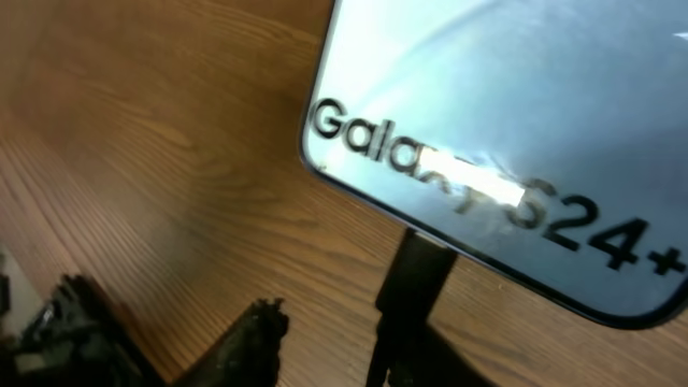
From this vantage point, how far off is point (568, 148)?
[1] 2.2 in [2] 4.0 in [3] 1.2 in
[1] 2.2 in
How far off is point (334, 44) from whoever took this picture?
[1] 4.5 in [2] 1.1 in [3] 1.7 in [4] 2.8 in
[4] 2.8 in
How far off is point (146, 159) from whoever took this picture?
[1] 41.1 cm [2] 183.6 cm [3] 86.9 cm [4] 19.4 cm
[1] 41.1 cm
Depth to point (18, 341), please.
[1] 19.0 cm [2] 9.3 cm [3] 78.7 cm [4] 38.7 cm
[4] 38.7 cm
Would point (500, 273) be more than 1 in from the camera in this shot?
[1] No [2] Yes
[2] Yes
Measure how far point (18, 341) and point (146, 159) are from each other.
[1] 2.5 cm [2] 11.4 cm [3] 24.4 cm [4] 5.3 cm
[3] 24.4 cm
